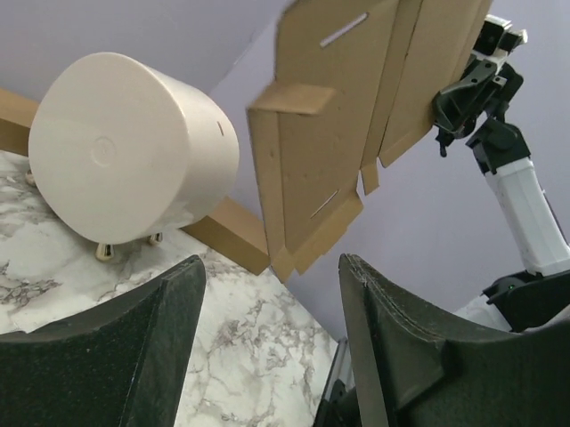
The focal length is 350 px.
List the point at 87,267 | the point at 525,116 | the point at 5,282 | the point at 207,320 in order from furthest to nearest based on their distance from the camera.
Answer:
1. the point at 525,116
2. the point at 207,320
3. the point at 87,267
4. the point at 5,282

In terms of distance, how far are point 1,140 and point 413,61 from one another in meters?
0.560

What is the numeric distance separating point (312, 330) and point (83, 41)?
29.55 inches

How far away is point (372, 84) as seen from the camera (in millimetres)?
287

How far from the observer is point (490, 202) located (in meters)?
0.824

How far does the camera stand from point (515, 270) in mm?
826

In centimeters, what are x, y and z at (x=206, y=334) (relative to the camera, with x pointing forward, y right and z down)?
(54.0, -12.7, 18.1)

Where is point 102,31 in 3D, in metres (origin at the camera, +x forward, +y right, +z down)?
(0.619, -0.333, -0.335)

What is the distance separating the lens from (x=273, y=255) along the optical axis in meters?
0.320

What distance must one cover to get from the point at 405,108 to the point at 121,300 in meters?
0.360

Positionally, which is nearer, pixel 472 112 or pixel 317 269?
pixel 472 112

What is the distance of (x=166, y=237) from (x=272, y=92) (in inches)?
20.70

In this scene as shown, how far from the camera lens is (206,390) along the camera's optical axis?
0.457 meters

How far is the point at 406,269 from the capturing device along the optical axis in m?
0.887

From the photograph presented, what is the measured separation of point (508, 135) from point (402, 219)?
1.290ft

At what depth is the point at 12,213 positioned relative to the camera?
0.436 metres

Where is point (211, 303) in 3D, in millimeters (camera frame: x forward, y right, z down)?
(614, -135, 151)

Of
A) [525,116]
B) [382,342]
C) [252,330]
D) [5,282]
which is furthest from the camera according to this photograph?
[525,116]

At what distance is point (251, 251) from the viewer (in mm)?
798

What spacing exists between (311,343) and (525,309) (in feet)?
1.418

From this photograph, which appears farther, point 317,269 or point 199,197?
point 317,269

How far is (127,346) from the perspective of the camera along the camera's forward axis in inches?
3.03

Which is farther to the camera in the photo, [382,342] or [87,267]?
[87,267]
